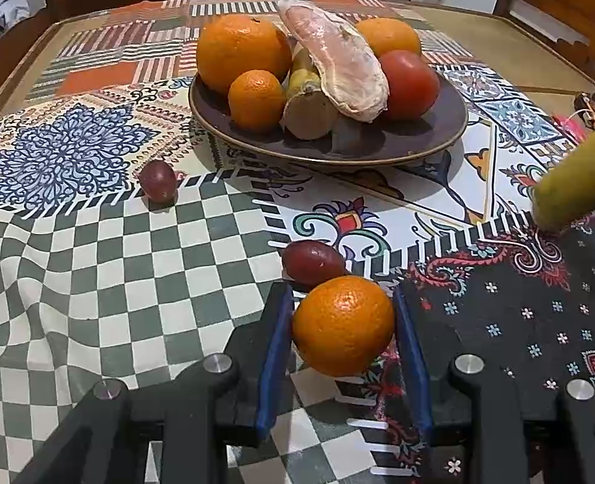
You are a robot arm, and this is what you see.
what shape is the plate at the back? round with a raised rim
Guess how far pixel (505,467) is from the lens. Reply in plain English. Roughly 0.048 metres from the viewpoint.
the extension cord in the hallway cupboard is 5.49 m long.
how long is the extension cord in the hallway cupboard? the extension cord is 5.49 m long.
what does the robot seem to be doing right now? picking up or placing fruit
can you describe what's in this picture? a black and blue gripper holds a small orange fruit over a patterned cloth, with two dark red oval fruits nearby and a dark plate of mixed fruit behind.
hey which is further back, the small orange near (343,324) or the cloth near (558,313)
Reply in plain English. The cloth, I'd say.
